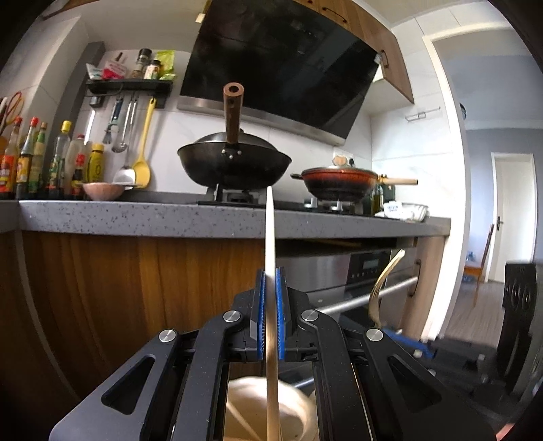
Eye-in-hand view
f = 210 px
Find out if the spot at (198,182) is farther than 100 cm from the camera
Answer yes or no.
No.
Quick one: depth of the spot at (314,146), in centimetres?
108.0
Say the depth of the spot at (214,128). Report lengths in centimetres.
82.8
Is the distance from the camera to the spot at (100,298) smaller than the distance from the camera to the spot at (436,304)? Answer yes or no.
Yes.
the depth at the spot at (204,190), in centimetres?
84.0
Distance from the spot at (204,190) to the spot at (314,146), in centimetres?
63.9
